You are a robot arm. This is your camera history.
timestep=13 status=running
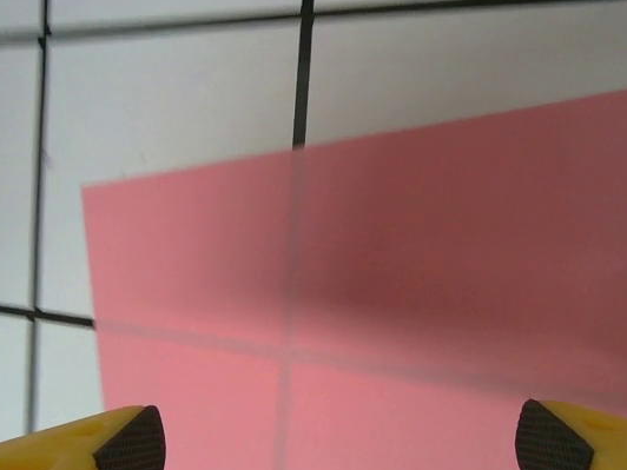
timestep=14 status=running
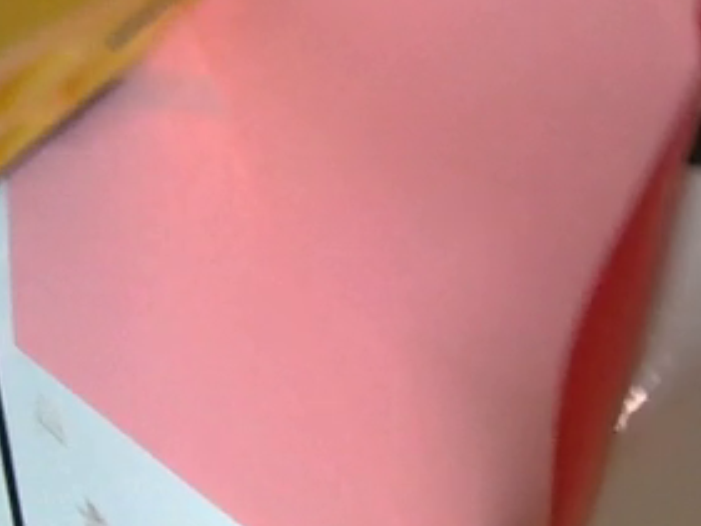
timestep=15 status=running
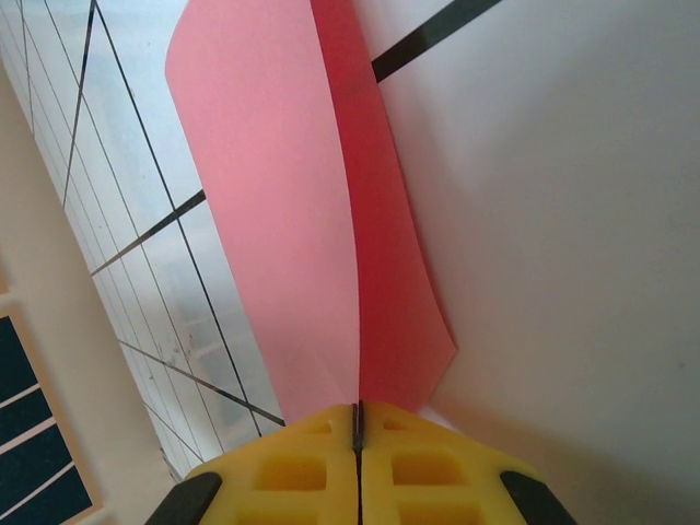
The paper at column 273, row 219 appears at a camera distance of 12.0 cm.
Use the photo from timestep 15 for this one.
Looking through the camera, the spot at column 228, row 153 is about 12.9 cm away.
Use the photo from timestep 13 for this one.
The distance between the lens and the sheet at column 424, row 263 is 12.6 cm.
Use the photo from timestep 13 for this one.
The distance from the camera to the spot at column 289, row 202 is 13.9 cm.
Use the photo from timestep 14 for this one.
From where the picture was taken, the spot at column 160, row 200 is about 11.6 cm away.
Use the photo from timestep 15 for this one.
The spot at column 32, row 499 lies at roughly 59.8 cm from the camera.
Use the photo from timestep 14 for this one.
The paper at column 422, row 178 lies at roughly 8.7 cm from the camera.
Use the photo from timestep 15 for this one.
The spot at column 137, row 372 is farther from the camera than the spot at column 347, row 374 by 46.1 cm.
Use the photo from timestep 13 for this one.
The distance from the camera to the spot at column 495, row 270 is 12.0 cm.
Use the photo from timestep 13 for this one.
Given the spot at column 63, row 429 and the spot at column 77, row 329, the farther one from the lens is the spot at column 77, row 329.
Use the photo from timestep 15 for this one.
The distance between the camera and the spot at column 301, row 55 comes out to 8.6 cm.
